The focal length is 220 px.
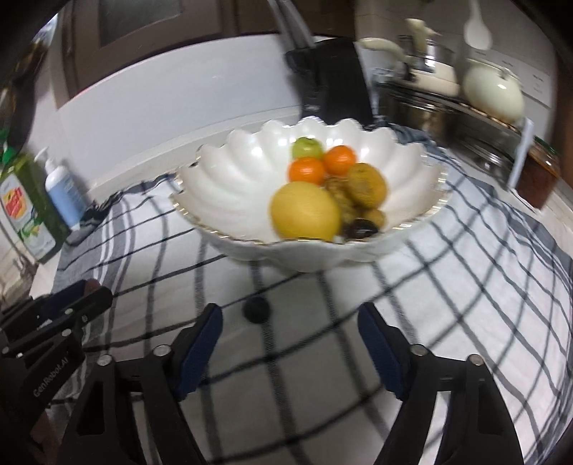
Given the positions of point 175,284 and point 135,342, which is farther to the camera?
point 175,284

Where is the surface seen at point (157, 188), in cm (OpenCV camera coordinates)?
(-22.9, -10.0, 32.6)

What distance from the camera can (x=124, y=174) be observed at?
33.8cm

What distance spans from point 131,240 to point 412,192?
1.160 feet

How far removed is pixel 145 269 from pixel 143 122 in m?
0.314

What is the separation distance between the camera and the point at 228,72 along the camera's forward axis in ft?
1.081

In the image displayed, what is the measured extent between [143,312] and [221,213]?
0.439 feet

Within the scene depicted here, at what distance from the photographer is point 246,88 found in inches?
14.62

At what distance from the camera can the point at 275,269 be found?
19.5 cm

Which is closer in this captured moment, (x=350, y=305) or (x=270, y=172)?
(x=350, y=305)

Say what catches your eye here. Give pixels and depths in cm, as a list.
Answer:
- lemon [304, 211]: 16.5 cm
- scalloped bowl [229, 179]: 27.5 cm
- blurred dark berry [256, 309]: 15.7 cm

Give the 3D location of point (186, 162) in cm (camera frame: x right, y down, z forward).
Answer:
(-21.1, -17.2, 39.5)

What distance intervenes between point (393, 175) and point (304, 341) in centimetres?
22.7

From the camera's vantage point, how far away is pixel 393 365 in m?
0.064

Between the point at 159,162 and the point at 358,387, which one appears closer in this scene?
the point at 358,387

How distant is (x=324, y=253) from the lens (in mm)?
124

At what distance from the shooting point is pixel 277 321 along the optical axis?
0.523 feet

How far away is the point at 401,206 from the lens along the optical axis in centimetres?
21.5
